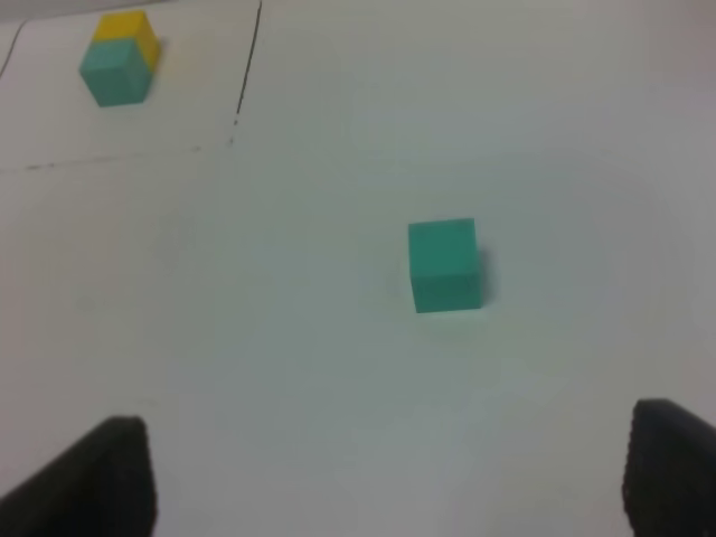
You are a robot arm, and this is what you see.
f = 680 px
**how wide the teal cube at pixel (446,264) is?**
4.1 cm

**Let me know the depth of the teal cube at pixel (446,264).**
39.1 cm

